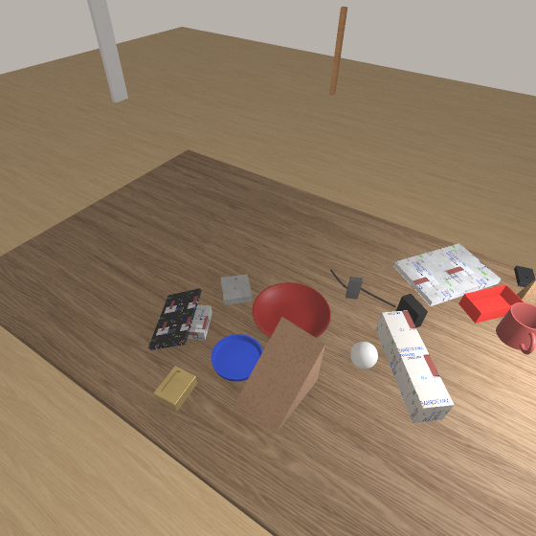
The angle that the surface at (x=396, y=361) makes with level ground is 89 deg.
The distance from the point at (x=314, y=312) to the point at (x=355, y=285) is 13 cm.
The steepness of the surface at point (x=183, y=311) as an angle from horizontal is 23 deg.
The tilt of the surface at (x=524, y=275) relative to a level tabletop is 1 deg.
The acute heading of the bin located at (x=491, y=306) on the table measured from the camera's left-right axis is 16 deg.
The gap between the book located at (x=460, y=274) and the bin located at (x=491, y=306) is 2 cm.
